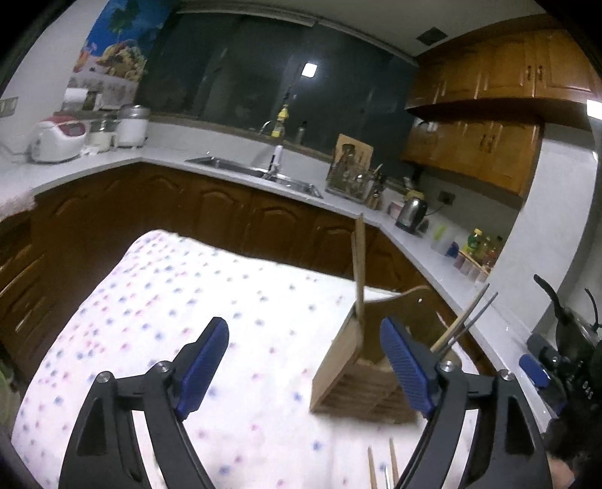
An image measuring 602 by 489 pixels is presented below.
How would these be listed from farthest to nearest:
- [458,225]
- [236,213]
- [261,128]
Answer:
[261,128], [458,225], [236,213]

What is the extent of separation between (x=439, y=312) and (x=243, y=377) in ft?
2.18

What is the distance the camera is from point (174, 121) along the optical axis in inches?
53.91

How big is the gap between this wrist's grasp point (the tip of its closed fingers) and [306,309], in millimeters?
289

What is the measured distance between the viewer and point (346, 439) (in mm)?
206

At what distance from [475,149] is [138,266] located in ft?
4.80

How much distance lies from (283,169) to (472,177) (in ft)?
4.08

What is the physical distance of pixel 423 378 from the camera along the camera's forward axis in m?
0.07

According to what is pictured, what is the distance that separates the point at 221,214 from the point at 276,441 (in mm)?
1138

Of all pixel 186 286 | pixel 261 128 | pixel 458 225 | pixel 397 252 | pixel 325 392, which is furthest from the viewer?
pixel 261 128

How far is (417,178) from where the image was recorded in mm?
1859

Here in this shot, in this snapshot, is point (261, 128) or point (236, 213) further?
point (261, 128)

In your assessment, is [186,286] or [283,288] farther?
[283,288]

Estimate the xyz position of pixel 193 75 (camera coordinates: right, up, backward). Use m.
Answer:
(-0.917, 1.514, -1.325)

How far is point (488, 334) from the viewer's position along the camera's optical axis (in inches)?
18.36

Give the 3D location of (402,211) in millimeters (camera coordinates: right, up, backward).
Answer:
(620, 294, -1362)

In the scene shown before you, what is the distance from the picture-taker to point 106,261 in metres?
0.94

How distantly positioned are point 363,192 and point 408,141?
27.16 inches

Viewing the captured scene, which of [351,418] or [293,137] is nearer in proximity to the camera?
[351,418]

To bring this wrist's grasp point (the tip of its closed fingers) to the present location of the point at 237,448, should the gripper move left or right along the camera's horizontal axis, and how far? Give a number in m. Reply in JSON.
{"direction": "left", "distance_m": 0.065}

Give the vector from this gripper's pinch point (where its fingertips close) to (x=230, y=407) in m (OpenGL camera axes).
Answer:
(-0.079, -0.128, -0.075)

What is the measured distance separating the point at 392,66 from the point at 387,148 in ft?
2.69

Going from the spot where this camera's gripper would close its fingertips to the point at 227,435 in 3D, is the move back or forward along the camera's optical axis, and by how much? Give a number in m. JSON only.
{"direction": "forward", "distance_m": 0.044}

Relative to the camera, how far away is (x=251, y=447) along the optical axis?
0.17m

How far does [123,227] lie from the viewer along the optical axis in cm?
104.4

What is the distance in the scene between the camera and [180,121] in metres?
1.38

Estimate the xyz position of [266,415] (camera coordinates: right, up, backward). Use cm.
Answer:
(-4.1, -17.4, -21.2)
